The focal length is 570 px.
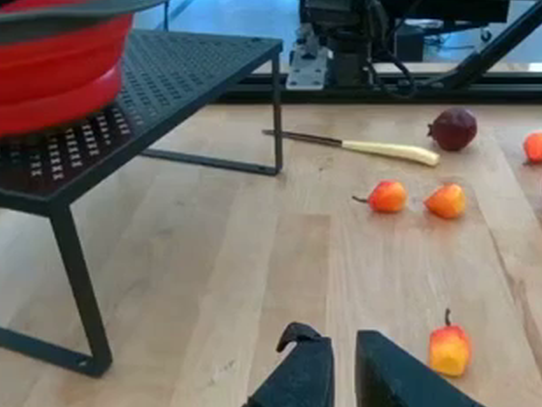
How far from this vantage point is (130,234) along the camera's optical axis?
51.3 centimetres

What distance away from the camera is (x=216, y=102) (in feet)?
2.575

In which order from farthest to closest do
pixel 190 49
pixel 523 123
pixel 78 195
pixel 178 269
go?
pixel 523 123 → pixel 190 49 → pixel 178 269 → pixel 78 195

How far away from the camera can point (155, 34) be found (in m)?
0.575

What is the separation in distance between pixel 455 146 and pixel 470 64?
17.2cm

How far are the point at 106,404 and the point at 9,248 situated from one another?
22.1 cm

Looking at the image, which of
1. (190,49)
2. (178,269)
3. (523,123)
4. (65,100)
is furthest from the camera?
(523,123)

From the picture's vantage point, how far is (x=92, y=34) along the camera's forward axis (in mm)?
326

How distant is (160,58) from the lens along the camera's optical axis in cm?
50.1

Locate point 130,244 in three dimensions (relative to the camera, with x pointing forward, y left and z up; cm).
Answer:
(49.9, 12.2, -3.7)

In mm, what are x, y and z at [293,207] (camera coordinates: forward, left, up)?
(539, -22, -5)

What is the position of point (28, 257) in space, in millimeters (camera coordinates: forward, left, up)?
(490, 208, -46)

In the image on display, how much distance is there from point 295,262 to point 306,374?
38.2cm

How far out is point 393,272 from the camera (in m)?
0.444

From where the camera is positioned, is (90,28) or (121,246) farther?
(121,246)

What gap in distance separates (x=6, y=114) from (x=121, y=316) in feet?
0.532

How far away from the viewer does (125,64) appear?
49.4cm

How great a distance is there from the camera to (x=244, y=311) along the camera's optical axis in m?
0.413

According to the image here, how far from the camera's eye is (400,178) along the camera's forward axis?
0.577 m

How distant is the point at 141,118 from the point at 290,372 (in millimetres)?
325

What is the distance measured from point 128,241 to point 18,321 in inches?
4.64

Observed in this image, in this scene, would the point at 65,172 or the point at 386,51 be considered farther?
the point at 386,51

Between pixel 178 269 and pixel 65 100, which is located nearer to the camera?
pixel 65 100
